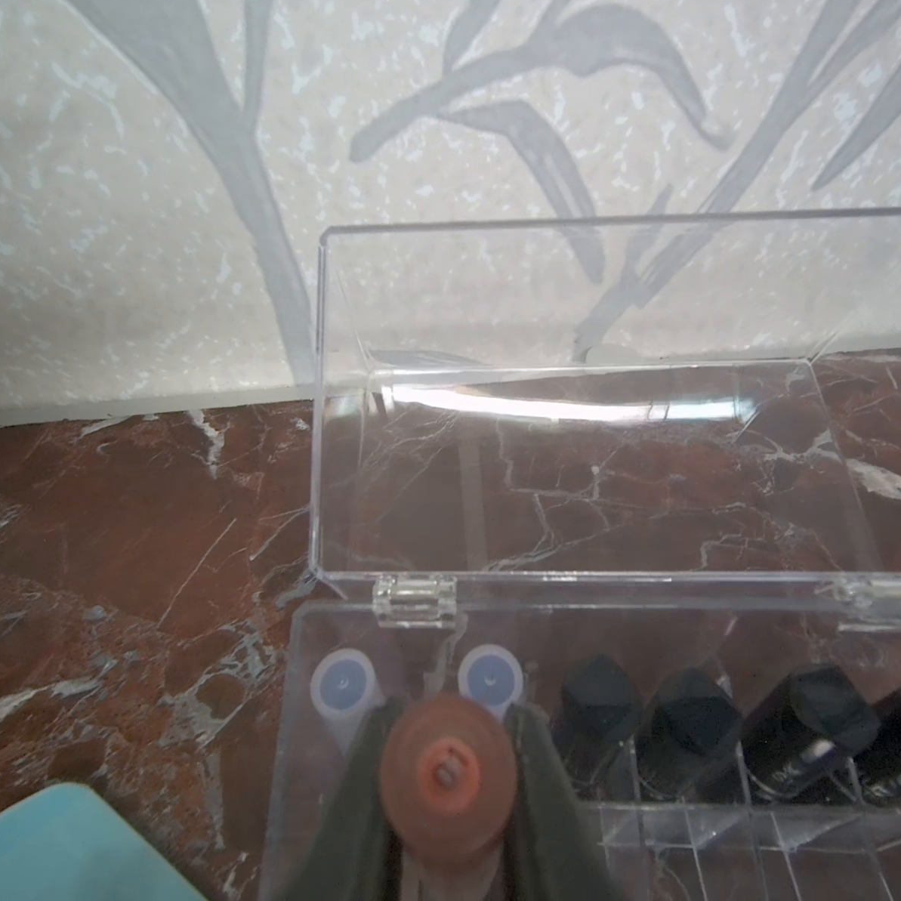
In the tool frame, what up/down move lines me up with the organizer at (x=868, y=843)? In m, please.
0.101m down.
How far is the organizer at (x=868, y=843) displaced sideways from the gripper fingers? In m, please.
0.140m to the right.
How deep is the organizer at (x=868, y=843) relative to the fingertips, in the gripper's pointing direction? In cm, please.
Approximately 3.3cm.
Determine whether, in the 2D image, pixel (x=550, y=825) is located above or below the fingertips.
Below.
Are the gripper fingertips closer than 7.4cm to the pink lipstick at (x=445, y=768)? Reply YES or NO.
YES.
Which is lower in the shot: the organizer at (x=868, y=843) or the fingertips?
The organizer at (x=868, y=843).
